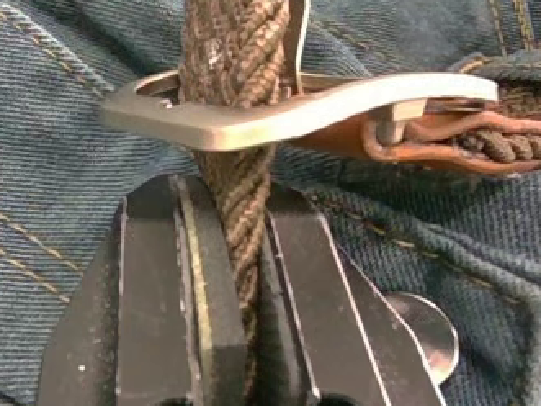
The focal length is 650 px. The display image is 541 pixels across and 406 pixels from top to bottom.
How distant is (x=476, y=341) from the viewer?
9.4cm

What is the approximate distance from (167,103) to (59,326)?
32mm

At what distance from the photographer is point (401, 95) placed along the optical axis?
7.8cm

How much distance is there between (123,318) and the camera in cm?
6.2

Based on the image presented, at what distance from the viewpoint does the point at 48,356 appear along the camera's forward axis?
0.061 metres

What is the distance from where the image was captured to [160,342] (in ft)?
0.198

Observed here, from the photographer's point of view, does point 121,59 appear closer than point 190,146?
No

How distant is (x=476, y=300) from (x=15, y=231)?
0.071 metres

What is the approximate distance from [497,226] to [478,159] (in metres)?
0.012

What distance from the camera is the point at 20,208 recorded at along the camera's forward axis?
104mm

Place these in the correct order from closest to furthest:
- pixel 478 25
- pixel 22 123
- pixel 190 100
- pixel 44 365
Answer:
pixel 44 365 < pixel 190 100 < pixel 22 123 < pixel 478 25

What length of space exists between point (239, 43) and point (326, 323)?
0.103 ft

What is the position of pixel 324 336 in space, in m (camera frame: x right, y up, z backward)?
(0.005, -0.013, -0.064)

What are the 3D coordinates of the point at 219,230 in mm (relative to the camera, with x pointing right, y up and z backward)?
(-6, -3, -73)

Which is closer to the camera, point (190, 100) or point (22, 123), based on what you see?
point (190, 100)

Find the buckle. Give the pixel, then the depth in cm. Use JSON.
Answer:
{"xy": [293, 108], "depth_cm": 7.0}

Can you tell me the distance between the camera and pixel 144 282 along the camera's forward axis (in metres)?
0.065

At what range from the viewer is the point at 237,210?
0.073 metres
